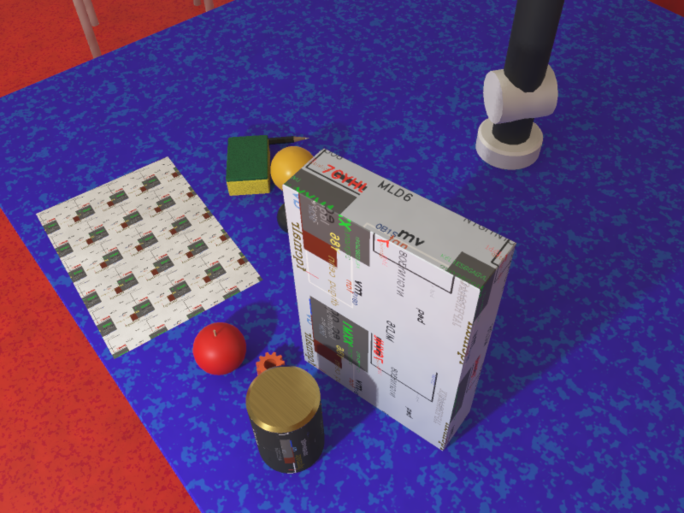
Estimate the camera's range to the spot at pixel (398, 76). Give it in cm. Number only.
116.5
Estimate the camera's range to the sponge @ (248, 165). Give it in cm. Number only.
97.9
Estimate the camera's range to the can @ (286, 418). Give it in cm. Number only.
64.4
Estimate the camera's range to the spot at pixel (66, 45). Give it in cm. Number only.
236.1
